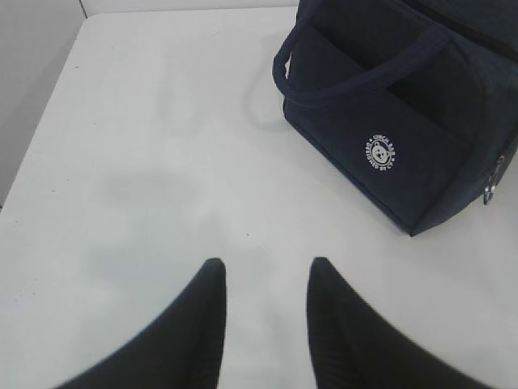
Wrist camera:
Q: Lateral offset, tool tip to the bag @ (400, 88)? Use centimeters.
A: Right: 10.8 cm
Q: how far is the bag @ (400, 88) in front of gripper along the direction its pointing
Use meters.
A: About 0.226 m
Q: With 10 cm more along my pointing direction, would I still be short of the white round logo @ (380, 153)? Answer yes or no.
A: Yes
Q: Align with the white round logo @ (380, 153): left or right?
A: Right
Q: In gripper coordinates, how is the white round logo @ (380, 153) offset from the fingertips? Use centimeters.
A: Right: 10.8 cm / down: 3.3 cm / forward: 25.6 cm
